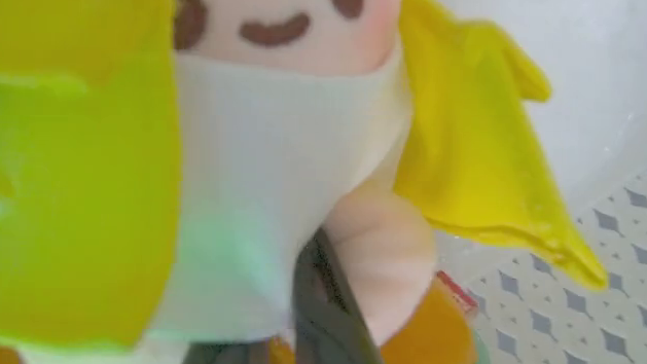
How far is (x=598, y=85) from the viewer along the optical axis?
0.565 ft

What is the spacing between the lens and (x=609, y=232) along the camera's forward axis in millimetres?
166

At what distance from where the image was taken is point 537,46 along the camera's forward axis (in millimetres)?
165

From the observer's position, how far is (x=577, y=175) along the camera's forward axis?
0.589 feet

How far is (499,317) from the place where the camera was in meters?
0.17

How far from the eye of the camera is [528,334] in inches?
6.40

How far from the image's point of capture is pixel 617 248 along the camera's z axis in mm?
162

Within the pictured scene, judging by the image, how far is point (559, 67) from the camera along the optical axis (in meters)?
0.17

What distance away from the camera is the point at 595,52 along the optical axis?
0.549 ft
